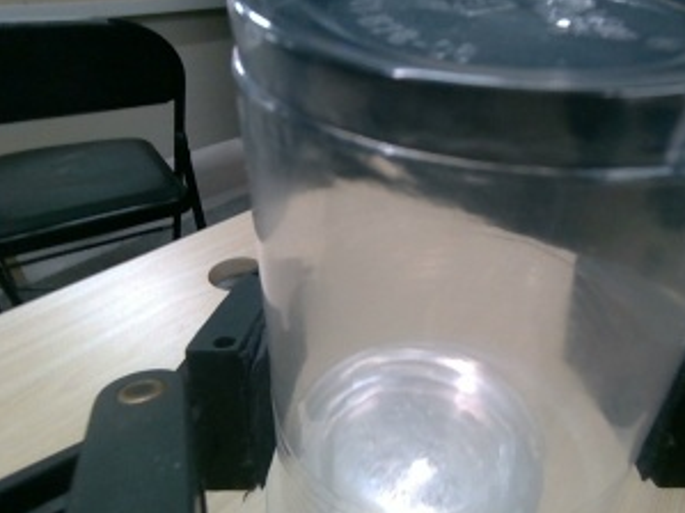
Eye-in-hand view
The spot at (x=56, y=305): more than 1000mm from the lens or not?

nope

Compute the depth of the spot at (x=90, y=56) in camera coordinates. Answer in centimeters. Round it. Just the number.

91

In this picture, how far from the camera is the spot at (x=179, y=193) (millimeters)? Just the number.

1129

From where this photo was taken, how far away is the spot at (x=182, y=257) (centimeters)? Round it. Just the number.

47

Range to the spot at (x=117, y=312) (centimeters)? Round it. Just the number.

41

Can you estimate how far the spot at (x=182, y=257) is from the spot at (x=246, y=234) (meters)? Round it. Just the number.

0.07

